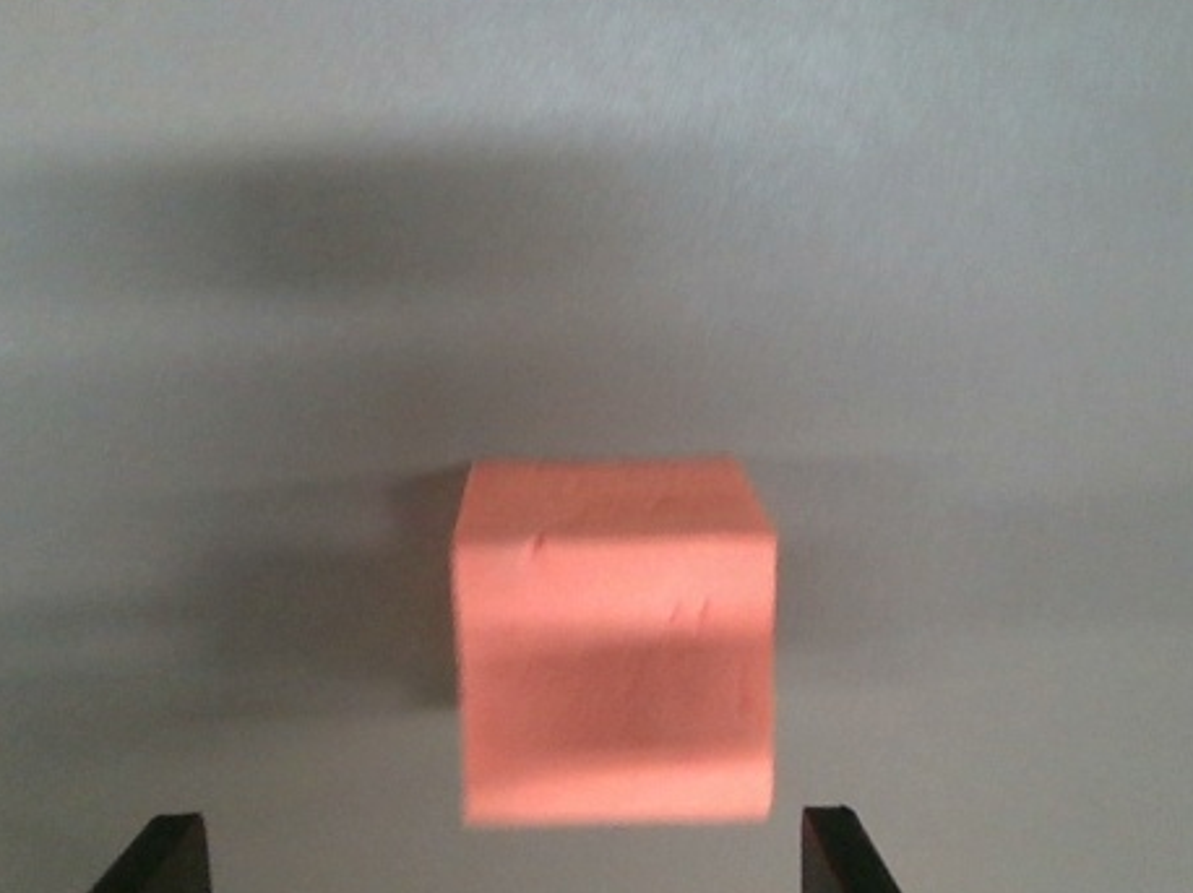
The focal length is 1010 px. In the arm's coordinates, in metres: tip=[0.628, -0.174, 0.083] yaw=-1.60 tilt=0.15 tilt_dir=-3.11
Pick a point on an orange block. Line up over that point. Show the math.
Orange block: pixel (616, 646)
Spot straight below the gripper: (516, 712)
Error right in the image: about 0.020 m
Error up in the image: about 0.015 m
Image right, in the arm's axes = (cos(yaw), sin(yaw)) = (cos(-1.60), sin(-1.60)) = (-0.029, -1.000)
Image up, in the arm's axes = (-sin(yaw), cos(yaw)) = (1.000, -0.029)
Move = error right * image right + error up * image up = 0.020 * (-0.029, -1.000) + 0.015 * (1.000, -0.029) = (0.014, -0.020) m
Goal = tip + move = (0.628, -0.174) + (0.014, -0.020) = (0.642, -0.194) m
Distance to move = sqrt(0.014^2 + (-0.020)^2) = 0.024 m
Lined up to begin with (within 0.02 m)? 0.024 >= 0.02, so no
